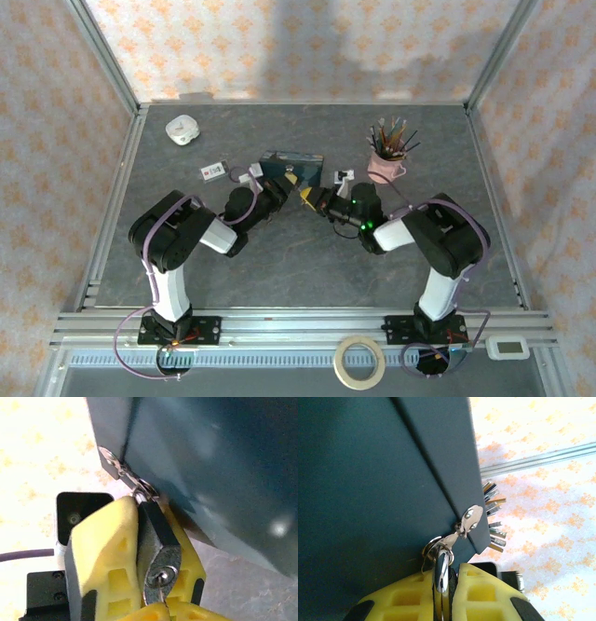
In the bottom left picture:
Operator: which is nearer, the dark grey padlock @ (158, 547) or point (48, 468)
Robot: Between the dark grey padlock @ (158, 547) and point (48, 468), the one closer to the camera is the dark grey padlock @ (158, 547).
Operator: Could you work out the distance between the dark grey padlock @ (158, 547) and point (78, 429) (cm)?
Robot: The distance separating the dark grey padlock @ (158, 547) and point (78, 429) is roughly 68.2 centimetres.
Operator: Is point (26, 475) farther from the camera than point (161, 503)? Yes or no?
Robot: Yes
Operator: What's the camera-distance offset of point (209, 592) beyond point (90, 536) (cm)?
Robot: Relative to point (90, 536), point (209, 592) is further back by 23.0 centimetres.
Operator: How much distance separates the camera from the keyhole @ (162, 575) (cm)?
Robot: Along the camera's viewing axis, the keyhole @ (162, 575) is 10.1 centimetres out.
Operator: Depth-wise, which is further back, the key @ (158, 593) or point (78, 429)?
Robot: Checking the key @ (158, 593) against point (78, 429), the farther from the camera turns out to be point (78, 429).
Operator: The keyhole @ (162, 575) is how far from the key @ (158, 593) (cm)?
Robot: The real-world distance between the key @ (158, 593) and the keyhole @ (162, 575) is approximately 1.0 centimetres.
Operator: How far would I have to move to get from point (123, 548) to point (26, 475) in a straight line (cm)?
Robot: The vector from point (123, 548) to point (26, 475) has a length of 65.6 centimetres.
